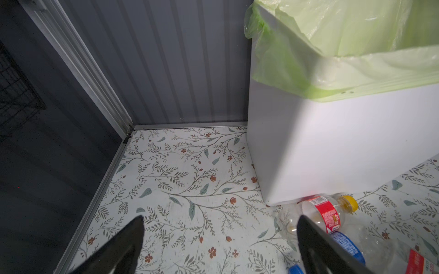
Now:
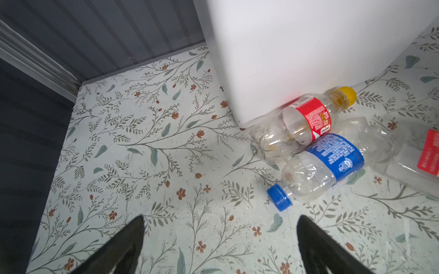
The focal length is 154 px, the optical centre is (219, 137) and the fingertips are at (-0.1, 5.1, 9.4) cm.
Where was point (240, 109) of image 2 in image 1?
[275, 192]
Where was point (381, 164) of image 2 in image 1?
[378, 268]
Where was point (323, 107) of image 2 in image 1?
[334, 210]
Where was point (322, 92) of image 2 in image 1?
[331, 194]
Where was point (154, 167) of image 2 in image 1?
[191, 220]
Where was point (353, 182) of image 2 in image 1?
out of view
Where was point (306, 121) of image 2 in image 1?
[322, 218]
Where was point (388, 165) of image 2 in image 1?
[383, 271]
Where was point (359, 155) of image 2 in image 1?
[361, 258]
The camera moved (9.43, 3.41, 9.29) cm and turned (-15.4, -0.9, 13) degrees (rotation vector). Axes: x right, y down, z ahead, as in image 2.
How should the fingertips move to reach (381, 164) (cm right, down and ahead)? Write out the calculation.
Match in image 1: (378, 268)
Lens distortion: small, but non-square pixels can throw off triangulation
Depth by eye ≈ 19.2 cm
Right of the camera ≈ 20.2 cm
Down from the camera ≈ 3.2 cm
Offset = (right, down, depth) − fingertips = (20.2, 3.2, 19.2) − (-0.1, 5.1, 9.4) = (20.3, -1.9, 9.8) cm
Would the fingertips close on that exact spot? no
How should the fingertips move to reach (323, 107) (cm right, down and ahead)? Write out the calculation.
Match in image 1: (334, 210)
Lens distortion: small, but non-square pixels can throw off triangulation
Depth by eye ≈ 20.3 cm
Right of the camera ≈ 13.6 cm
Down from the camera ≈ -3.7 cm
Offset = (right, down, depth) − fingertips = (13.6, -3.7, 20.3) − (-0.1, 5.1, 9.4) = (13.7, -8.8, 10.9) cm
Would the fingertips close on that exact spot? no
